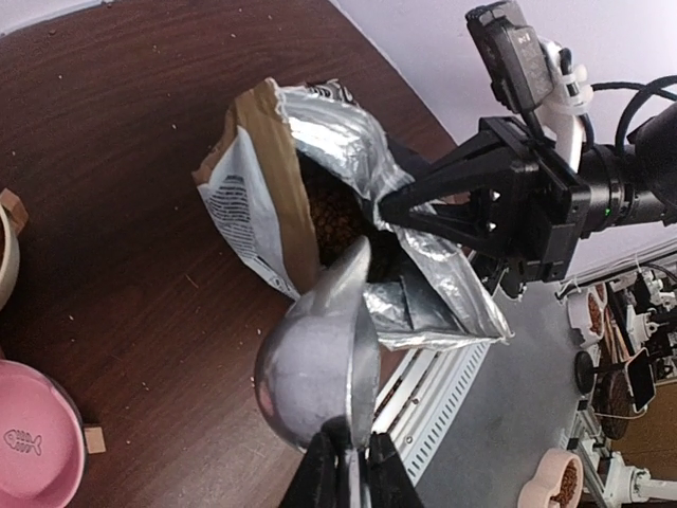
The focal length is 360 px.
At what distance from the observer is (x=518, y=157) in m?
0.165

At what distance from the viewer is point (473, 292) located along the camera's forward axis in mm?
221

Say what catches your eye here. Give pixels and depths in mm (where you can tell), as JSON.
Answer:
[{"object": "foil food bag", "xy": [266, 212]}, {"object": "shiny metal scoop", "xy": [318, 361], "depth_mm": 95}, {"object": "pink bowl", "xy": [32, 446]}, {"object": "small wooden block", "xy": [96, 436], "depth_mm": 210}]

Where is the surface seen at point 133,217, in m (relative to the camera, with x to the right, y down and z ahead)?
(-0.223, -0.049, 0.324)

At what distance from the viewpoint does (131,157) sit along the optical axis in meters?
0.339

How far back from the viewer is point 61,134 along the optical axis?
0.967 feet

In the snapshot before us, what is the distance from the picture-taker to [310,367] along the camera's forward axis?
95mm

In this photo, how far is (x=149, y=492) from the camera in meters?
0.248

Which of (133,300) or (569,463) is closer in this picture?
(133,300)

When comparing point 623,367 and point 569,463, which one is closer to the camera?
point 569,463

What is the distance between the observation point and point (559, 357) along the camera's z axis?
69.6 centimetres

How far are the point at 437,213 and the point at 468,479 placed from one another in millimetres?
445

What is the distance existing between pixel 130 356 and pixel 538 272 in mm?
337

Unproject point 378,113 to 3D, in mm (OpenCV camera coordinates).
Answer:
(55, -272, 601)

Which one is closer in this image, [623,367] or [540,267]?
[540,267]

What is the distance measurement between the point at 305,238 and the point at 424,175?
0.075 meters

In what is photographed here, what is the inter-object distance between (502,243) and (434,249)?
0.043m

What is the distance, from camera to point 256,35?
50.5cm
